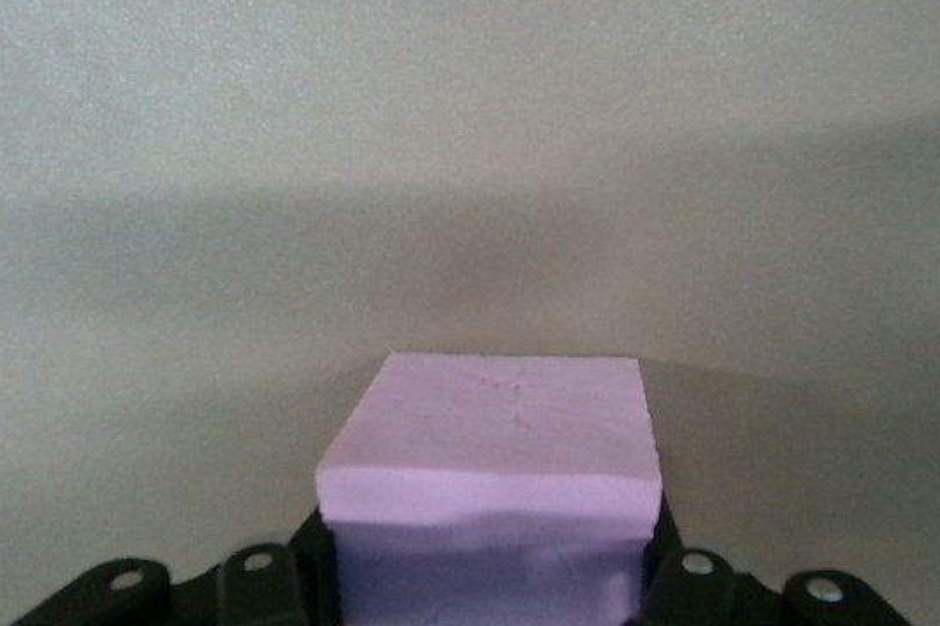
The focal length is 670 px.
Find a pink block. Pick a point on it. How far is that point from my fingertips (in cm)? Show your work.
Where the fingertips would meet: at (500, 519), depth ≈ 16.4 cm
Pink block: at (489, 484), depth ≈ 11.9 cm
Forward = object depth − fingertip depth = 11.9 − 16.4 = -4.5 cm
Right of the fingertips ≈ 0.1 cm
Down from the fingertips ≈ -2.3 cm
Total distance = √(forward² + right² + down²) = √((-4.5)² + 0.1² + (-2.3)²) = 5.1 cm
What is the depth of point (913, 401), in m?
0.17
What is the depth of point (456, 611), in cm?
12.6
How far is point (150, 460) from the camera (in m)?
0.18
